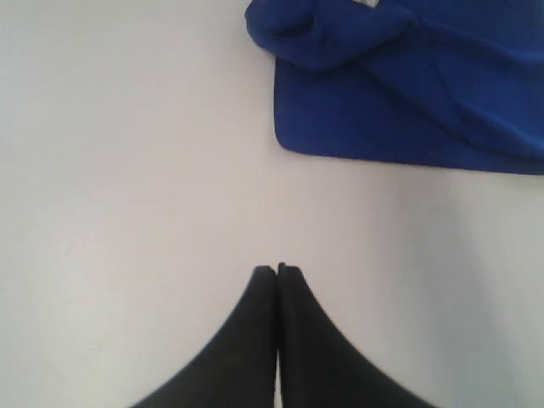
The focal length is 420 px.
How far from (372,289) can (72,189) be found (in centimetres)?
28.7

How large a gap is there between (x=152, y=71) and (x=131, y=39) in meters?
0.042

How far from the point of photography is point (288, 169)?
40.7cm

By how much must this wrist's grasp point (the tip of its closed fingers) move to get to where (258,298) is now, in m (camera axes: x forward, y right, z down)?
(-0.024, -0.004, -0.006)

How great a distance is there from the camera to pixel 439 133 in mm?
421

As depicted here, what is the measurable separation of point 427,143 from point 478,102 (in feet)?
0.202

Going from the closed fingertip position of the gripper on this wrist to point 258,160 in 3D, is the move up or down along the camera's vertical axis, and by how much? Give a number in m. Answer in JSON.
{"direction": "up", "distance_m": 0.056}

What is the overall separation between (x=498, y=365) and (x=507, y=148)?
0.200m

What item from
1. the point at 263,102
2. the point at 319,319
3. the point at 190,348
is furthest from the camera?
the point at 263,102

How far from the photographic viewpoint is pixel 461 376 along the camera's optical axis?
368mm

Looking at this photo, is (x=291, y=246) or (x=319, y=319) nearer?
(x=319, y=319)

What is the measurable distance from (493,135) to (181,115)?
0.303m

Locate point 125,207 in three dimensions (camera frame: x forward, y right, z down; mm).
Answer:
(383, -133, 21)

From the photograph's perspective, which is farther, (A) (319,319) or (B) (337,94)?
(B) (337,94)

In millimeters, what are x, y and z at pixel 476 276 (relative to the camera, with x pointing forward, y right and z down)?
(392, 191, 85)

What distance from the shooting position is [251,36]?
0.413 m

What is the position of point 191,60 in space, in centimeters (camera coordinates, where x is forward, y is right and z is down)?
(42.8, -8.0, -12.7)

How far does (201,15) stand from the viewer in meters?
0.441

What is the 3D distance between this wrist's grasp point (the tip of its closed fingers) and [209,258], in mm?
266

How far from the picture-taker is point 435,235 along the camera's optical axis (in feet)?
1.310

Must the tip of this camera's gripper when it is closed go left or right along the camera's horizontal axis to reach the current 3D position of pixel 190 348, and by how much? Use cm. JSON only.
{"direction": "left", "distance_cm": 6.9}

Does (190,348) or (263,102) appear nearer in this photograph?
(190,348)

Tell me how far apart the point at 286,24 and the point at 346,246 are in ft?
0.713

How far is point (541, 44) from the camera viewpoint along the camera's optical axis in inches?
17.14

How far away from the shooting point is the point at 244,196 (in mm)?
396

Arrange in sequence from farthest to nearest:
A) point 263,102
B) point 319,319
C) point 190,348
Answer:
1. point 263,102
2. point 190,348
3. point 319,319

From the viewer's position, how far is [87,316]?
0.357 metres
